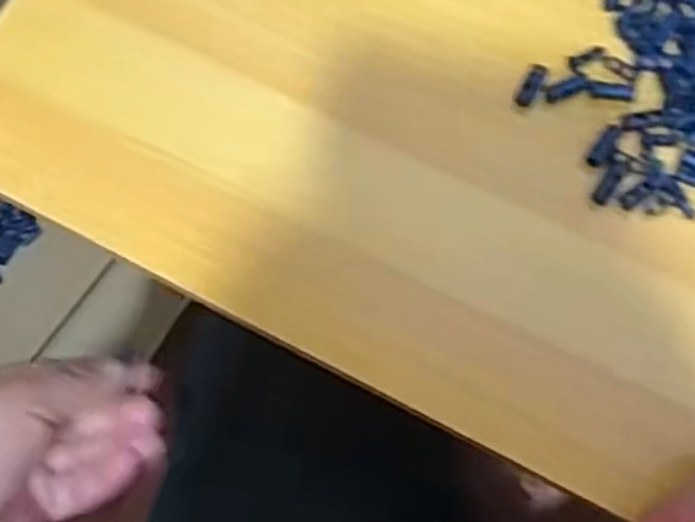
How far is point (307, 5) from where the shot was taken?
1.270ft

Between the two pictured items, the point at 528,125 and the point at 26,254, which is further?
the point at 26,254

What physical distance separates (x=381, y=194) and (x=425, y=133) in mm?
33

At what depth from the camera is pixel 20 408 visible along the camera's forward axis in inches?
13.71

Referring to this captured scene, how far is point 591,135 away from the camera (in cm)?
37.3

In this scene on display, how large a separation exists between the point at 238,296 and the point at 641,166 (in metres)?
0.173

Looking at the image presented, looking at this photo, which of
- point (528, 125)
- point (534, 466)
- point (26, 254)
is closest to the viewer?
point (534, 466)

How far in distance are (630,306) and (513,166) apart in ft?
0.242

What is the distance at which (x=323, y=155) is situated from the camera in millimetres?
371

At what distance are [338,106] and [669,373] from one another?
0.563 ft

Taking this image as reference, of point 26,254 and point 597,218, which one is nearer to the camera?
point 597,218

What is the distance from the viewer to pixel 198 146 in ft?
1.187

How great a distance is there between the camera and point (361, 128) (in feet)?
1.230

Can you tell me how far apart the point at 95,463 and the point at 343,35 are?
0.219 metres

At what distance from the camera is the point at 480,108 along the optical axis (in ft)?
1.248

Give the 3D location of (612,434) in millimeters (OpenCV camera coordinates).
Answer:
(102, 67, 346)

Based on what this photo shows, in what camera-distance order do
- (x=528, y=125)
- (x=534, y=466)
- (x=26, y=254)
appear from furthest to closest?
(x=26, y=254)
(x=528, y=125)
(x=534, y=466)

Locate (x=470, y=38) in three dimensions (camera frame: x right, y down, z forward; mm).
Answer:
(54, -97, 390)

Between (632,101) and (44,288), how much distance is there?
2.067 ft

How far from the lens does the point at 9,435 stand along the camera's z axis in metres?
0.339

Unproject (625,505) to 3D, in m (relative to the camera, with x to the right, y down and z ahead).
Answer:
(0.103, 0.091, 0.333)

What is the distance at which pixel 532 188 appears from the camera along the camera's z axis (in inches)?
14.61

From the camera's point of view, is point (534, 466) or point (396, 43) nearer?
point (534, 466)
